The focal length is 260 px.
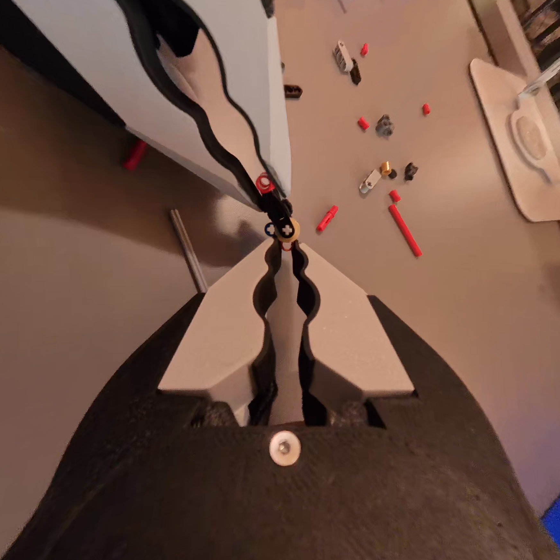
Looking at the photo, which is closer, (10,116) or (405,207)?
(10,116)

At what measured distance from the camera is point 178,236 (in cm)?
13.8

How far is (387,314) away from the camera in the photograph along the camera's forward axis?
8.5 cm

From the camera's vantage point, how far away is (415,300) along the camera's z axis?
0.20m

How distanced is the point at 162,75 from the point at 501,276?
1.050ft

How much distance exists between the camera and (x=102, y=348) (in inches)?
4.62

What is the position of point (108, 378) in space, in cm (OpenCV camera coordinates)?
(-7.3, 4.1, 11.6)

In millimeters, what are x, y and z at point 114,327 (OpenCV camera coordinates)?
(-74, 21, 120)

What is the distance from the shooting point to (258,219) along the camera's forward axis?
0.16 meters

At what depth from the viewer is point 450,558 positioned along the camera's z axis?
0.128 ft

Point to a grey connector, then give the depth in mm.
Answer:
(370, 180), 193 mm

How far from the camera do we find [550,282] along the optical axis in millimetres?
293

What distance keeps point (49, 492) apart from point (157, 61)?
0.412 ft

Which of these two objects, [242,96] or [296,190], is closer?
[242,96]

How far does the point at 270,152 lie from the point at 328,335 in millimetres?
76

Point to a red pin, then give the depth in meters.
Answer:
(327, 218), 0.173 meters

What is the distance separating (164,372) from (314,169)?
16.4 cm

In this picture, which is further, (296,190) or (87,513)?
(296,190)

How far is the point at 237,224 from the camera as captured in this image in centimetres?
15.3
